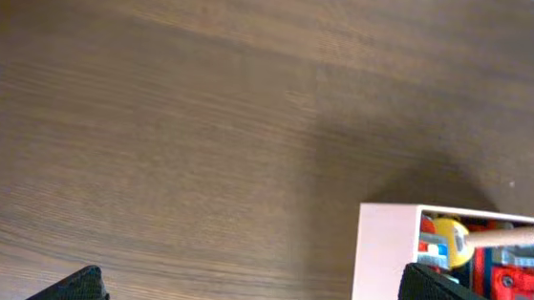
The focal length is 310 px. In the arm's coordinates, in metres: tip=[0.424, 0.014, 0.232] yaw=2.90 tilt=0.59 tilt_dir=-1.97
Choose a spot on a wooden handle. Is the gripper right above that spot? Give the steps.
Wooden handle: at (527, 236)
Going straight down, the gripper lands at: (232, 231)
Gap right in the image ≈ 0.262 m
Gap up in the image ≈ 0.000 m
Image right, in the arm's axes = (cos(yaw), sin(yaw)) = (cos(2.90), sin(2.90)) = (-0.971, 0.239)
Image up, in the arm's axes = (-sin(yaw), cos(yaw)) = (-0.239, -0.971)
Move = gap right × image right + gap up × image up = 0.262 × (-0.971, 0.239) + 0.000 × (-0.239, -0.971) = (-0.254, 0.063) m
Target = tip + move = (0.424, 0.014) + (-0.254, 0.063) = (0.170, 0.077) m
Distance to move = √((-0.254)² + 0.063²) = 0.262 m
Lined up (within 0.02 m)? 0.262 ≥ 0.02, so no
